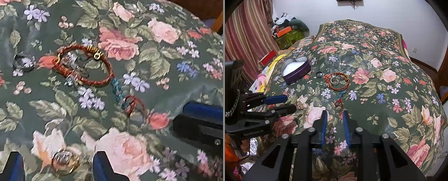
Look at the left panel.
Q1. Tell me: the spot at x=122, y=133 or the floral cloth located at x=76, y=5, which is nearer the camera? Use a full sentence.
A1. In the depth comparison of the spot at x=122, y=133 and the floral cloth located at x=76, y=5, the closer one is the spot at x=122, y=133.

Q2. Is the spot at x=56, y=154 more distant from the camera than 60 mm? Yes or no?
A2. Yes.

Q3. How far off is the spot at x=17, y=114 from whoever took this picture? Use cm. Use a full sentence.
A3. The spot at x=17, y=114 lies at roughly 14.7 cm from the camera.

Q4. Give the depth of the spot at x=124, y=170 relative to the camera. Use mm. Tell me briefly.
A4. The spot at x=124, y=170 is at a depth of 153 mm.

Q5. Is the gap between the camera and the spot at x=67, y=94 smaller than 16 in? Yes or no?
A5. Yes.

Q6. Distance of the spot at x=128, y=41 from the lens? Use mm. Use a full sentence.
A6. The estimated depth of the spot at x=128, y=41 from the camera is 257 mm.

